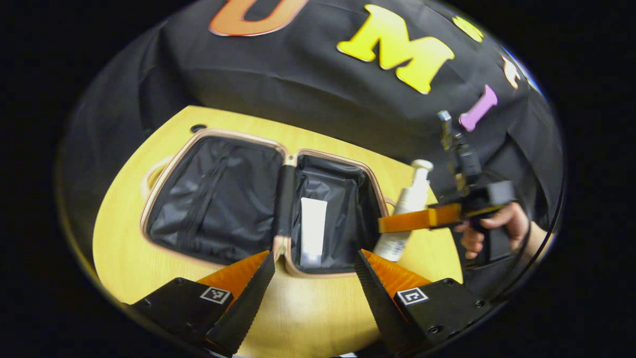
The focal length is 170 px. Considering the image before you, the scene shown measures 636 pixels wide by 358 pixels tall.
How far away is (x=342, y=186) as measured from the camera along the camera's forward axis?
16.66 inches

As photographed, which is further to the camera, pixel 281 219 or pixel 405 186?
pixel 405 186

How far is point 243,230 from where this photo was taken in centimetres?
25.4

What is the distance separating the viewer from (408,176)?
0.66m

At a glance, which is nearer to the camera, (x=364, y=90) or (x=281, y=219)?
(x=281, y=219)

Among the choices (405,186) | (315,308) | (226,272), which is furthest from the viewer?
(405,186)

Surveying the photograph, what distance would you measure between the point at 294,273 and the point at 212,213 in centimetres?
18.3

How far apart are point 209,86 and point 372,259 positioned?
60.1cm

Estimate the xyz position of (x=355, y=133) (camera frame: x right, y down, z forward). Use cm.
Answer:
(13.4, -18.4, 57.2)

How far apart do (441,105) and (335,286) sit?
2.370ft

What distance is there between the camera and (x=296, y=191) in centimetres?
37.1

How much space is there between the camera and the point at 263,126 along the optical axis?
47.9cm

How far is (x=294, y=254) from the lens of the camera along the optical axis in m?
0.28

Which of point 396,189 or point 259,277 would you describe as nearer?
point 259,277

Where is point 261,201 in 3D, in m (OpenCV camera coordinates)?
(-0.105, 0.048, 0.297)

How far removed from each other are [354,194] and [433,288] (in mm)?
364

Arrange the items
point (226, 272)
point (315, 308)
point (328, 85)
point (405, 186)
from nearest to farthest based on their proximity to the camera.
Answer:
1. point (226, 272)
2. point (315, 308)
3. point (328, 85)
4. point (405, 186)

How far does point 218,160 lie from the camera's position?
0.30 metres

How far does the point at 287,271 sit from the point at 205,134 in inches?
13.90

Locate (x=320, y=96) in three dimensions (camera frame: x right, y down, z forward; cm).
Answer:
(0.7, -27.8, 44.5)

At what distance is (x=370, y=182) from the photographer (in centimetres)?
40.5

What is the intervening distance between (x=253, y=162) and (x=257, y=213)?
124 mm

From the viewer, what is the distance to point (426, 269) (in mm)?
367
